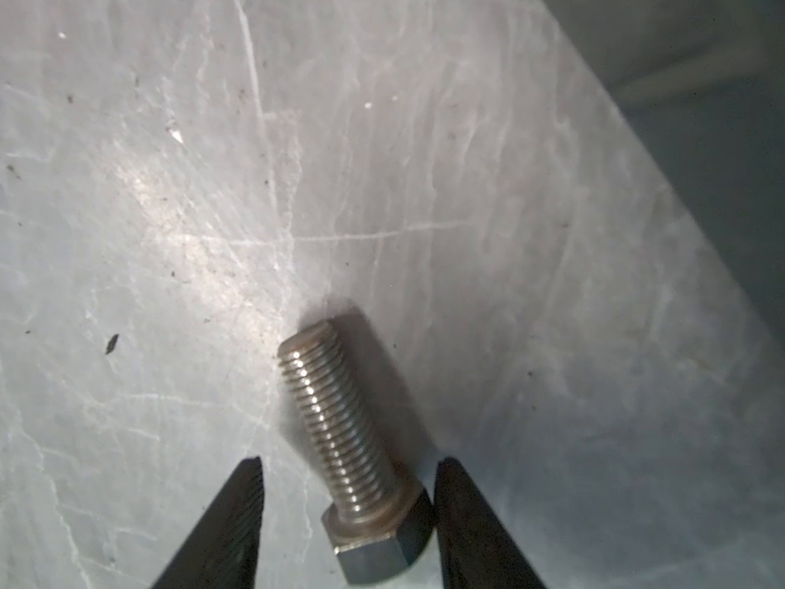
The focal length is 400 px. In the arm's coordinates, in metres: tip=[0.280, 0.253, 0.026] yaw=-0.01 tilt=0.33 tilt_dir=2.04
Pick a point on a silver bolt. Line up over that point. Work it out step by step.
Silver bolt: at (379, 516)
Going straight down, the gripper lands at: (343, 479)
Offset right in the image ≈ 0.009 m
Offset up in the image ≈ -0.001 m
Image right, in the arm's axes = (cos(yaw), sin(yaw)) = (cos(-0.01), sin(-0.01)) = (1.000, -0.010)
Image up, in the arm's axes = (-sin(yaw), cos(yaw)) = (0.010, 1.000)
Move = offset right * image right + offset up * image up = 0.009 * (1.000, -0.010) + (-0.001) * (0.010, 1.000) = (0.009, -0.001) m
New position = tip + move = (0.280, 0.253) + (0.009, -0.001) = (0.289, 0.252) m
Distance to move = sqrt(0.009^2 + (-0.001)^2) = 0.009 m
Lined up before moving (within 0.02 m)? 0.009 < 0.02, so yes
